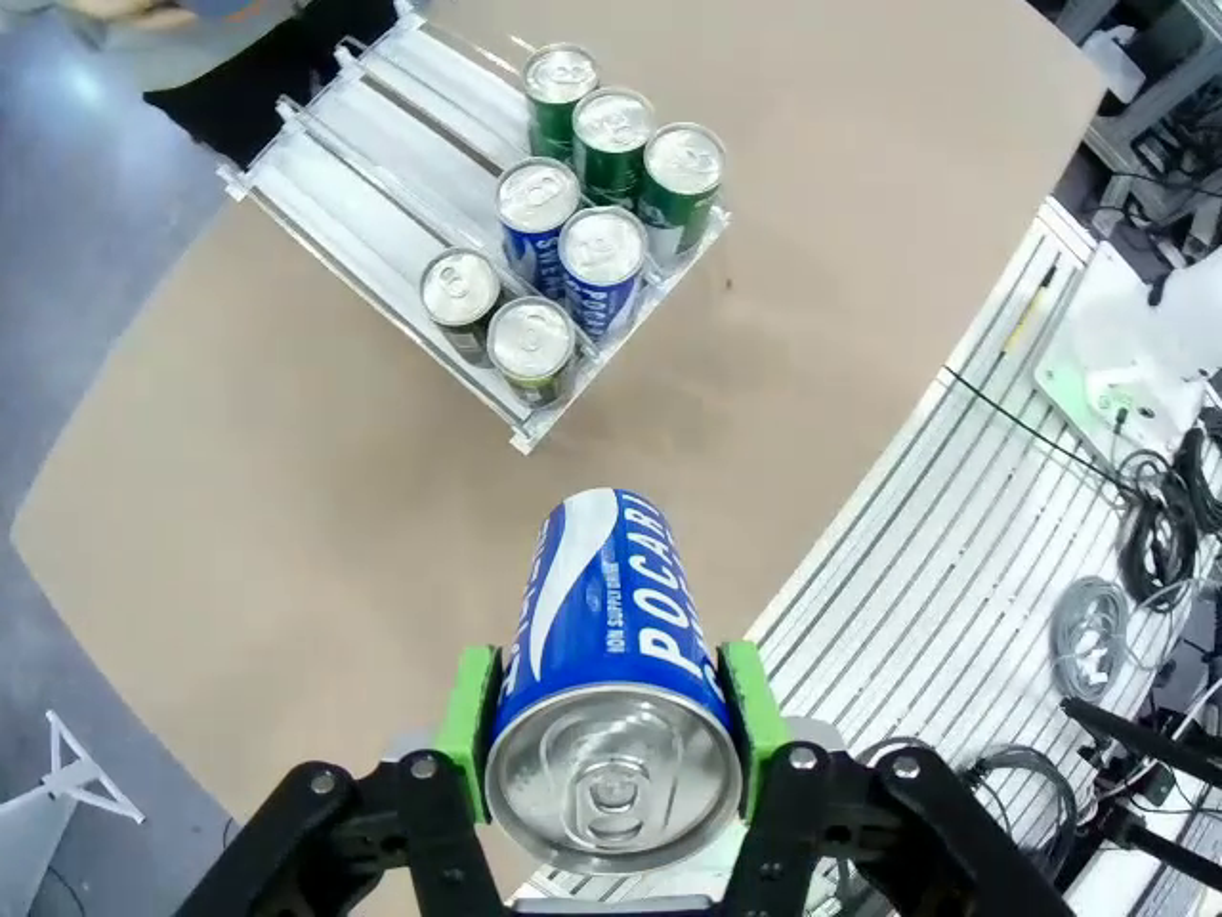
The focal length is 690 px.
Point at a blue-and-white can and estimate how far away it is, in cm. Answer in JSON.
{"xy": [604, 243], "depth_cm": 39.4}
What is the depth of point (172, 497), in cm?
51.2
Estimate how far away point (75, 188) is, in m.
1.432
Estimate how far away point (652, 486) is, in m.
0.525
